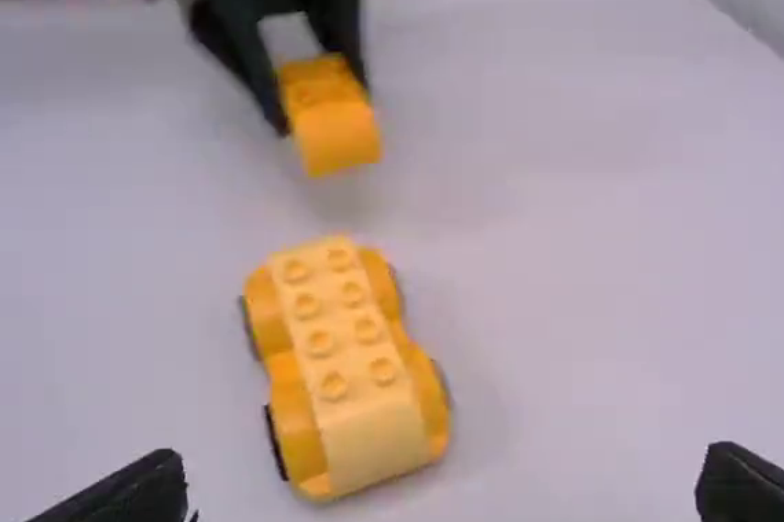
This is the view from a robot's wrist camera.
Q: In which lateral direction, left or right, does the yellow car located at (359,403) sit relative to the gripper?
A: left
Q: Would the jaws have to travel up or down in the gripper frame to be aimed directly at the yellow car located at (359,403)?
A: down
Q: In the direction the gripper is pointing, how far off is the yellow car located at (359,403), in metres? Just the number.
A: 0.064
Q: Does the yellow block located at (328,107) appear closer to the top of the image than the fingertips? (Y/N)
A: Y
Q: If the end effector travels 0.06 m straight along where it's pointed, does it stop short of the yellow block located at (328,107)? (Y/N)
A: Y
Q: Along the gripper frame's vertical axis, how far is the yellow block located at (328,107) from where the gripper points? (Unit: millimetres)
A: 41 up
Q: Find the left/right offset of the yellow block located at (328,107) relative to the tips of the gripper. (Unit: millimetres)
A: 46 to the left
